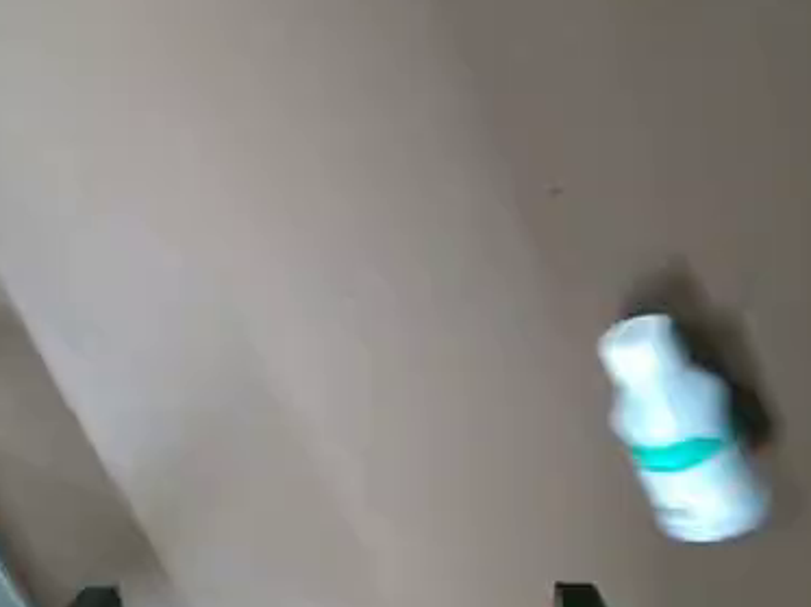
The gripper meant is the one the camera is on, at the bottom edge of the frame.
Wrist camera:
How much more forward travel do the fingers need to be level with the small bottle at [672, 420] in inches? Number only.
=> 7.9
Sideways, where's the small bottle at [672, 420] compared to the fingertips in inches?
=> 5.0 right
